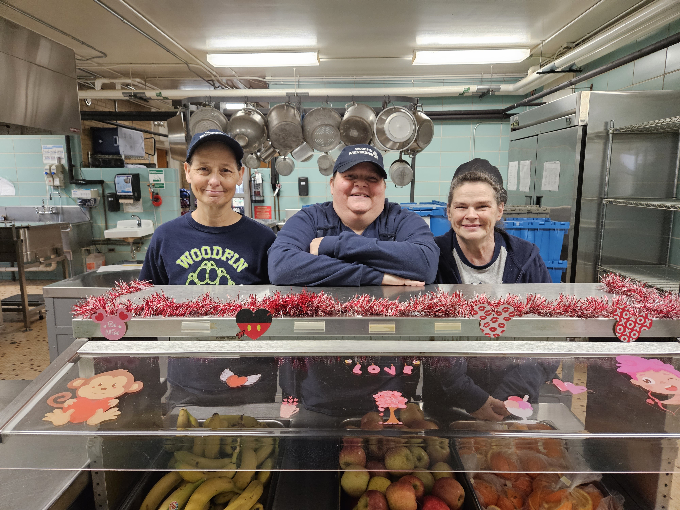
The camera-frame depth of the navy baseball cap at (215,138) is 1.52m.
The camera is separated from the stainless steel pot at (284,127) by 2.77m.
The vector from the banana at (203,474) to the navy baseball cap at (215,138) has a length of 1.00m.
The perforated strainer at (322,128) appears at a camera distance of 2.78m.
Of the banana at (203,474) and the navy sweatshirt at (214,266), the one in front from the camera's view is the banana.
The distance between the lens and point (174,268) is 1.58m.
